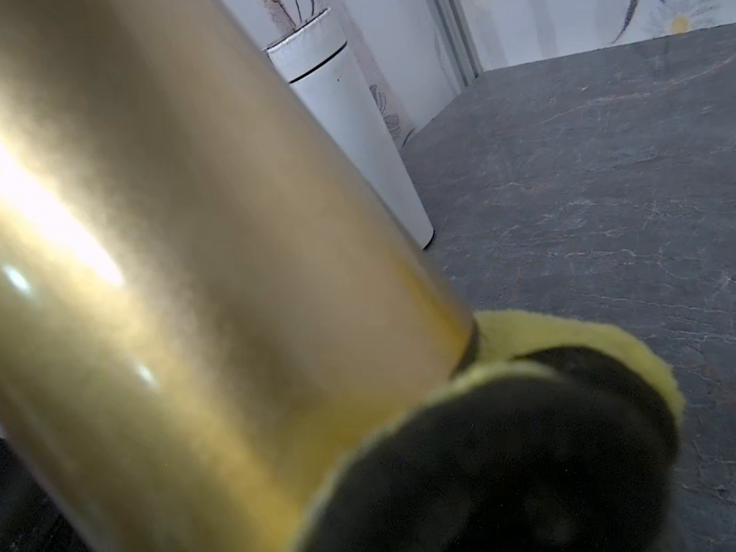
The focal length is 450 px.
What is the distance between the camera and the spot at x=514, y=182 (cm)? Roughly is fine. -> About 49 centimetres from the camera.
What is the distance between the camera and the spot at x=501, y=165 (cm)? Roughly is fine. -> About 52 centimetres from the camera.
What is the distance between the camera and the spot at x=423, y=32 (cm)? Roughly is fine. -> About 74 centimetres from the camera.
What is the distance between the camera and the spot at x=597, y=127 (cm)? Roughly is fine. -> About 49 centimetres from the camera.
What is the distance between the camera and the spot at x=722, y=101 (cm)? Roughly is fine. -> About 42 centimetres from the camera.
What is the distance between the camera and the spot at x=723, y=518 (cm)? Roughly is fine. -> About 21 centimetres from the camera.
